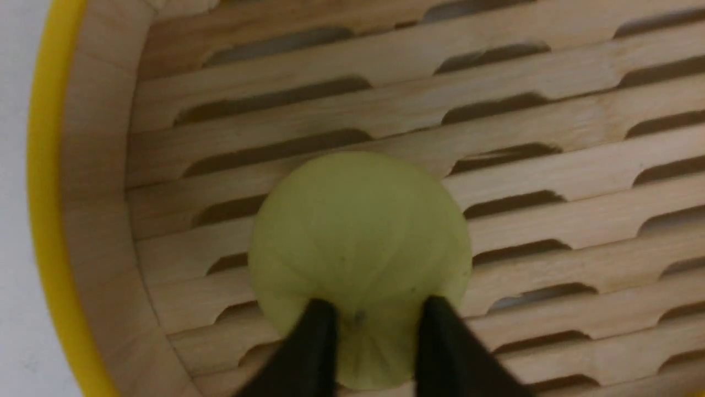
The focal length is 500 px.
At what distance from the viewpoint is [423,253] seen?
10.8 cm

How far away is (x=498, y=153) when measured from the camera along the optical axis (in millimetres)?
143

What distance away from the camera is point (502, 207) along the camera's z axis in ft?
0.47

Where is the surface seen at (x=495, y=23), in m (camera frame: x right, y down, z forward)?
(0.039, -0.050, 0.138)

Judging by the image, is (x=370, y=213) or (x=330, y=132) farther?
(x=330, y=132)

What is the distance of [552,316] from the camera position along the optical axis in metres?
0.15

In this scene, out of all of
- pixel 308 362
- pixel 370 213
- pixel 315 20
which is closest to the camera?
pixel 308 362

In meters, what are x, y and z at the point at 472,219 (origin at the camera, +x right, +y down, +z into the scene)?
(0.034, 0.004, 0.143)

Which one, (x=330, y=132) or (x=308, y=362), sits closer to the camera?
(x=308, y=362)

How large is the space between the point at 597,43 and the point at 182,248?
0.428 feet

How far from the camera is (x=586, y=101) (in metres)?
0.14

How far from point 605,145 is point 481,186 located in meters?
0.04

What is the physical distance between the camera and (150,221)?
14.0 centimetres

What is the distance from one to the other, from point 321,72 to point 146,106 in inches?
1.93

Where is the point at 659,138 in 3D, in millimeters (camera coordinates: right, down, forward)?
(87, -19, 142)

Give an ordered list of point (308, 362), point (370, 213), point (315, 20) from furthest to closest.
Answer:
point (315, 20) → point (370, 213) → point (308, 362)

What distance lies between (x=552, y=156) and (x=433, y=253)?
5.7 centimetres

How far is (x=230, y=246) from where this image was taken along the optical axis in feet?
0.47

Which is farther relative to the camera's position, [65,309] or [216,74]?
[216,74]

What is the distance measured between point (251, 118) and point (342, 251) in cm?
5.4

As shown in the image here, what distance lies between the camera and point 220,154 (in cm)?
13.9

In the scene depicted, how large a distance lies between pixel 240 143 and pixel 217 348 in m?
0.06

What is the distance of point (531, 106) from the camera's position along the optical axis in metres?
0.14
